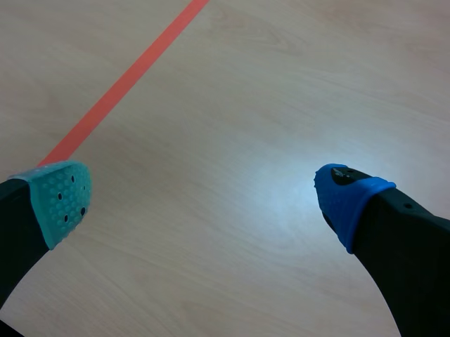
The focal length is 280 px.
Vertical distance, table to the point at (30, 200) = 192 millimeters.
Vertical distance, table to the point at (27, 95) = 0 millimeters.
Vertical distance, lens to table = 278 millimeters.
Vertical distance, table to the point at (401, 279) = 204 millimeters.
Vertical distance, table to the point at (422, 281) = 211 millimeters.
